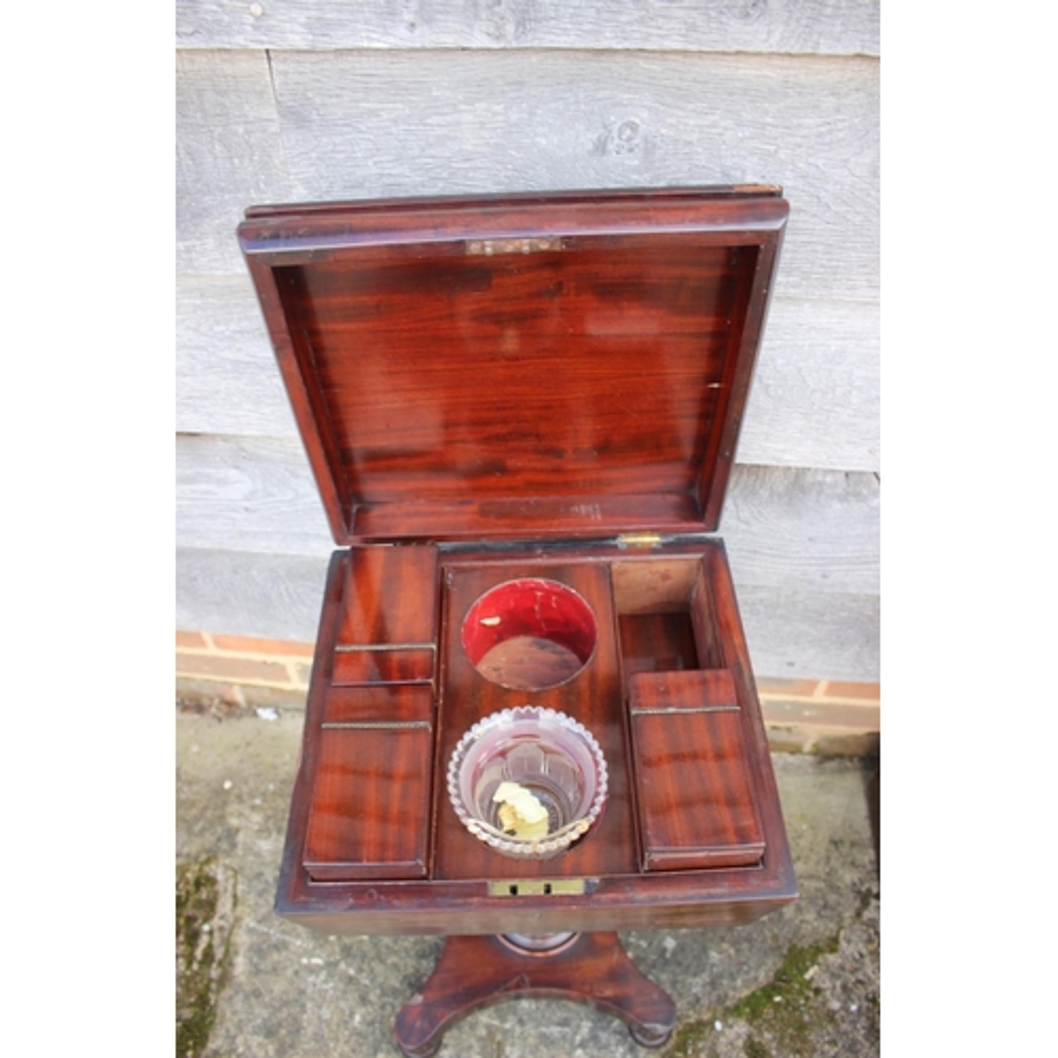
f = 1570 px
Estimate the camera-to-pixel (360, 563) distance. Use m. 1.37 m
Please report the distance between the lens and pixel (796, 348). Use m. 1.39 m
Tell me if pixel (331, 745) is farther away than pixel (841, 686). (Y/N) N
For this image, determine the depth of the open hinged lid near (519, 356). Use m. 1.29 m
